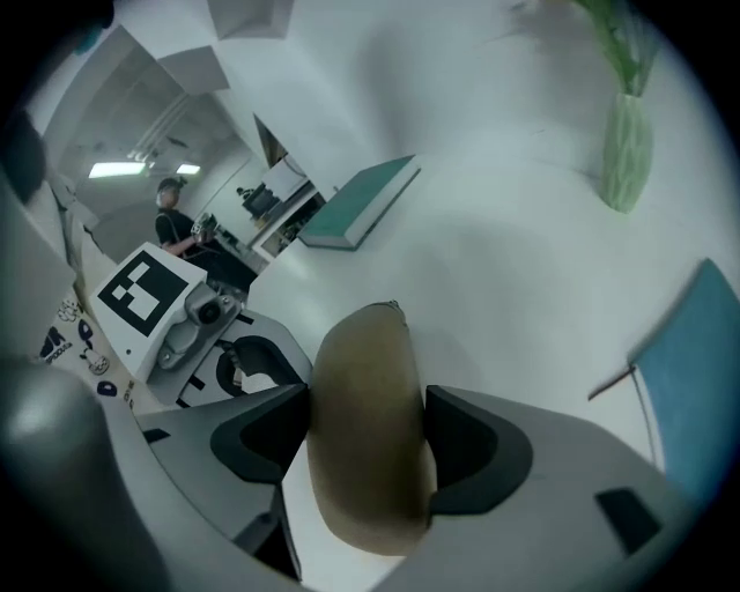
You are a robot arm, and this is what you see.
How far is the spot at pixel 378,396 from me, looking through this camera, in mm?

about 74 millimeters

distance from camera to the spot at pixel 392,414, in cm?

about 6.9 centimeters

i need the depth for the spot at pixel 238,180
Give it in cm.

about 301.5 centimeters

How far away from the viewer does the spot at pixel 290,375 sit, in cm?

about 12.6 centimeters

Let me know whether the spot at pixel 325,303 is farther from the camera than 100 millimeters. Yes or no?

yes

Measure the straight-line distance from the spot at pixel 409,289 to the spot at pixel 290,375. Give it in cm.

about 13.1 centimeters

